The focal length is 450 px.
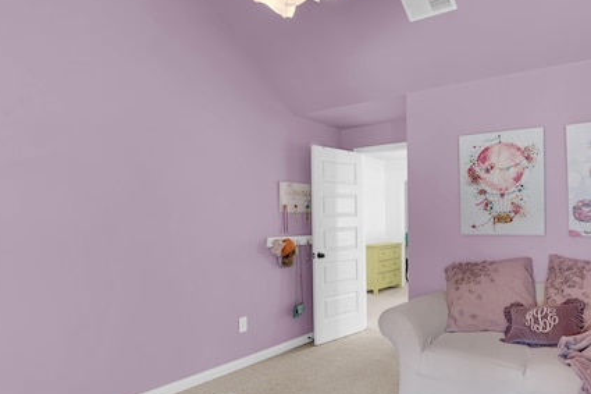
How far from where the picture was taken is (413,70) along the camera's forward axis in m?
3.40

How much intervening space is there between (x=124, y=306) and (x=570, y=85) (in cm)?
333

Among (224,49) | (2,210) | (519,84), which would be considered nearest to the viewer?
(2,210)

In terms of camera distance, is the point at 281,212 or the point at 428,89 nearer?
the point at 428,89

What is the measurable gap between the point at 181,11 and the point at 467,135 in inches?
90.3

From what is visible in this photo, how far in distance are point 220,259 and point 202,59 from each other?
5.15ft

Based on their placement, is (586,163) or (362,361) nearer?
(586,163)

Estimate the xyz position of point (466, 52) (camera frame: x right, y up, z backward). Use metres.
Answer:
(1.21, 1.01, -3.09)

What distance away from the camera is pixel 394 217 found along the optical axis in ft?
28.0

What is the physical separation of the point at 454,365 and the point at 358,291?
238cm

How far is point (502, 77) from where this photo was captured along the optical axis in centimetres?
318

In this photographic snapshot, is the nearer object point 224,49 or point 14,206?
point 14,206

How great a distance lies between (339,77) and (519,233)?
6.11ft

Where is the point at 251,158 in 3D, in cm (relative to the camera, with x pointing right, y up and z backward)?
(-37, 34, -397)

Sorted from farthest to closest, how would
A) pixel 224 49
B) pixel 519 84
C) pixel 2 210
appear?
1. pixel 224 49
2. pixel 519 84
3. pixel 2 210

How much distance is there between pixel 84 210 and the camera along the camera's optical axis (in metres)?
2.90

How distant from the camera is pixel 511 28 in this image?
2.81 metres

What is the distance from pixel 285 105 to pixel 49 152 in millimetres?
2138

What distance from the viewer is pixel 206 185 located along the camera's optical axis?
360cm

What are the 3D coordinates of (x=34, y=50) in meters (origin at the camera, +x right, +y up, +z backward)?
(-1.45, 0.81, -2.69)

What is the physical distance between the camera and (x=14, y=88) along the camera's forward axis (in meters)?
2.61

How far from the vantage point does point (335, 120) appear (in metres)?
4.59

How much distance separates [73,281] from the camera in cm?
283
